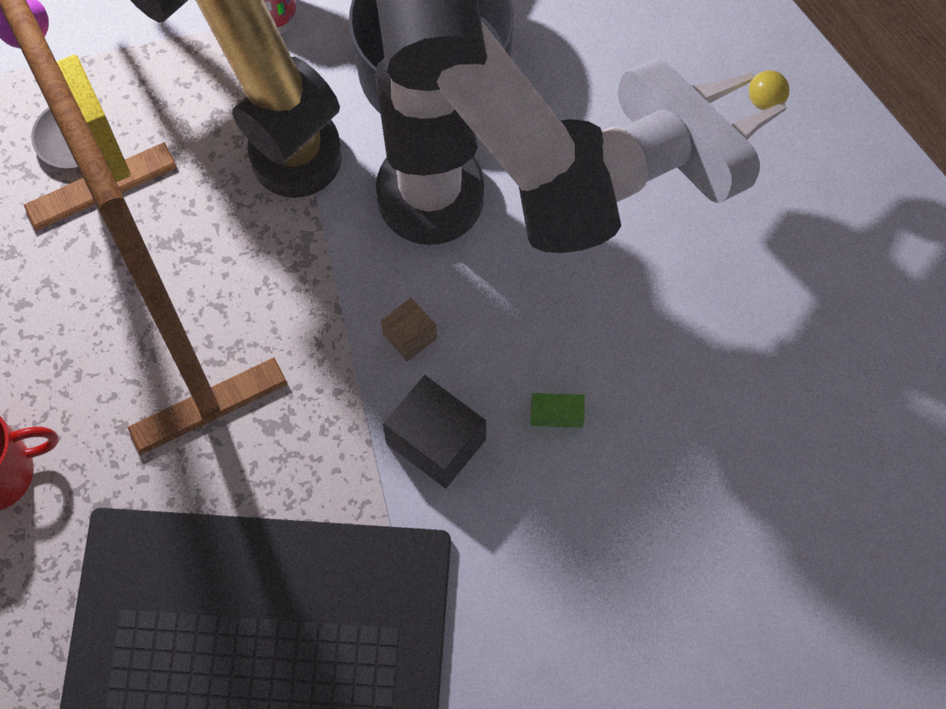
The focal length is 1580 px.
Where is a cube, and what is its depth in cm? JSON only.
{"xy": [409, 329], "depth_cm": 156.7}
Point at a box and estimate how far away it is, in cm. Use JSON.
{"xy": [435, 431], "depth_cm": 150.4}
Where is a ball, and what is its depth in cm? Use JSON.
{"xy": [769, 90], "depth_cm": 153.4}
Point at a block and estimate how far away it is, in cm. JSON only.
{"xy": [557, 410], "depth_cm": 155.1}
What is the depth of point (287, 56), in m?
1.52
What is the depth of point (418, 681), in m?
1.47
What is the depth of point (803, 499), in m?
1.54
